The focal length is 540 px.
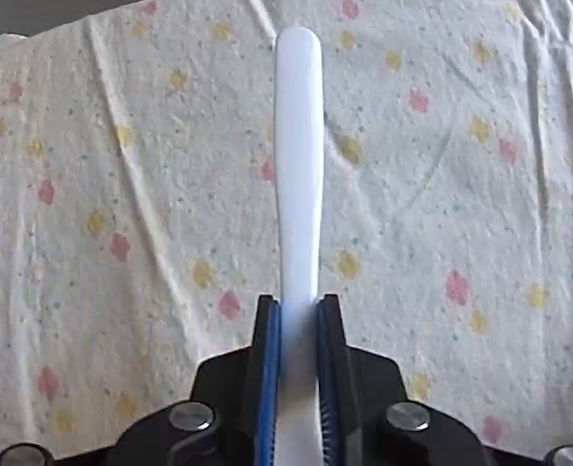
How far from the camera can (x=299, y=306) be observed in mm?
125

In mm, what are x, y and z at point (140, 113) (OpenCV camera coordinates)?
(-56, -45, 194)

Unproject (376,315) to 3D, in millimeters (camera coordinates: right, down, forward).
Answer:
(29, 27, 173)

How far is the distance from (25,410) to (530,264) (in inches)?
7.25

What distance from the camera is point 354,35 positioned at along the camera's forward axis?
20.1 cm

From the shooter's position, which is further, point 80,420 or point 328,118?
point 328,118

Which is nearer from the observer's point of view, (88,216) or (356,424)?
(356,424)

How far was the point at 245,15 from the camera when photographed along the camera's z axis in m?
0.204

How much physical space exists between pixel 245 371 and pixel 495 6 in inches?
7.42

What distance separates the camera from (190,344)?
17.1 cm

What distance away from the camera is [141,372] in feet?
0.556

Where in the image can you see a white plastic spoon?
(297, 149)

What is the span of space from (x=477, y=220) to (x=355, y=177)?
0.046m

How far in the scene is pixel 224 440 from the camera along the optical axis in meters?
0.082

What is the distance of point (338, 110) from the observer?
0.630ft

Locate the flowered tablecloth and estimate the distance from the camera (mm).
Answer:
[562, 130], 188 mm

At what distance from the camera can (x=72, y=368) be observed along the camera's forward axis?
0.170m

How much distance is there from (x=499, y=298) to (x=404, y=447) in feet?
0.362

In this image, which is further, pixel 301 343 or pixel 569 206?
pixel 569 206
